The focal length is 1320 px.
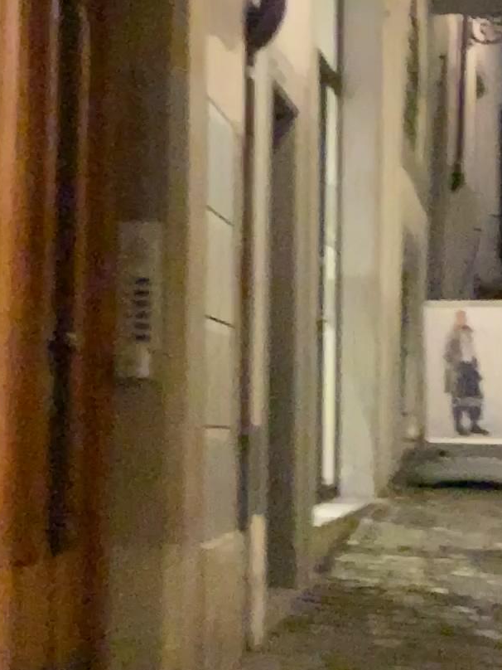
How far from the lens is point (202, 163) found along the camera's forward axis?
3.76 metres

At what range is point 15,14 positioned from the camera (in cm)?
289

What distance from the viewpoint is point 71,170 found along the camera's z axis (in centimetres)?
335

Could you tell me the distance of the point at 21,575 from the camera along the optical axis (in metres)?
3.02

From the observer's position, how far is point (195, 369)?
3732mm
